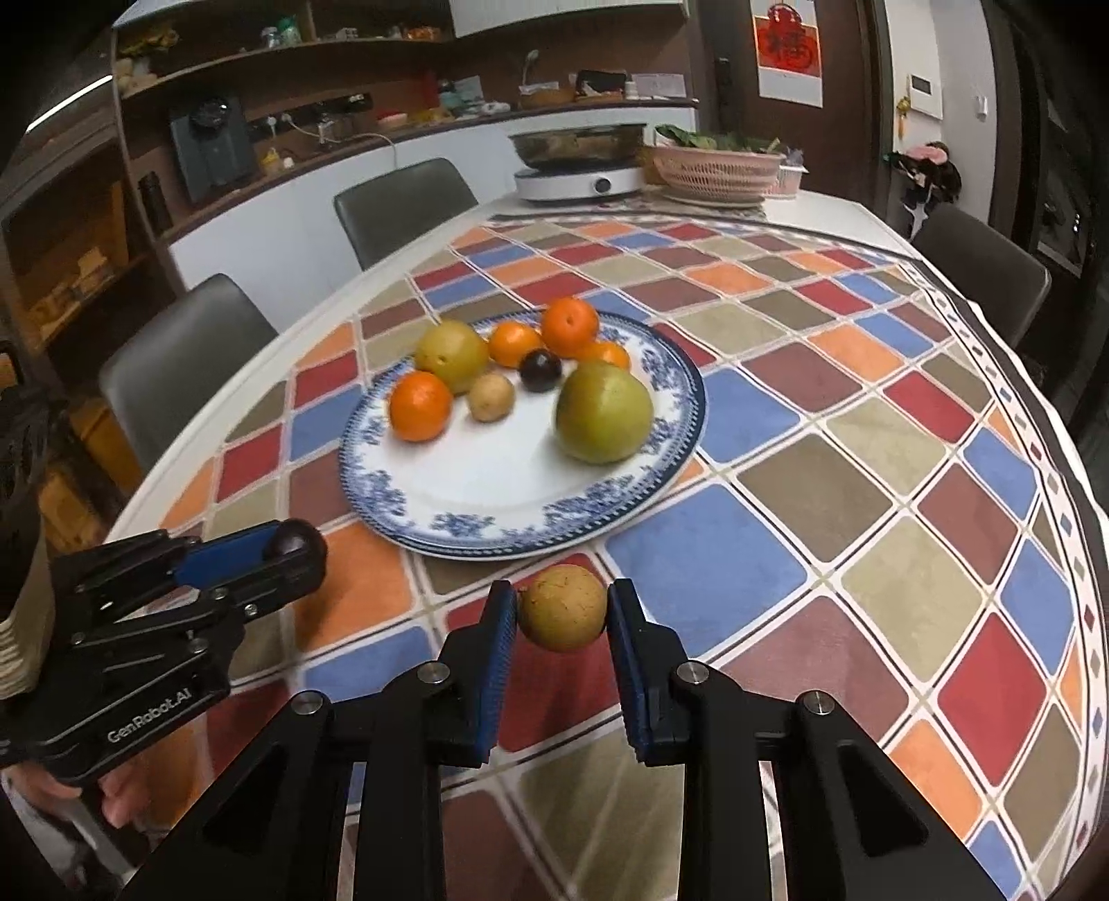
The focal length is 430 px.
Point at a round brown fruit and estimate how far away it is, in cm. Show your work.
Location: (563, 605)
Edge pixels: (518, 608), (606, 608)
Apparent size = 606 − 518 = 88 px
True size ≈ 2.4 cm
Distance = focal length × true size / apparent size = 430 × 2.4 / 88 = 11.7 cm
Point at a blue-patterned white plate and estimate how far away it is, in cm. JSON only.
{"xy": [486, 489], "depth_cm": 21.1}
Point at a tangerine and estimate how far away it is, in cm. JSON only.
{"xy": [421, 402], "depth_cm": 22.3}
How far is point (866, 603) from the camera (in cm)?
14.3
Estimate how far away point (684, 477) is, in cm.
20.3
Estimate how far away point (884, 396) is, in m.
0.227
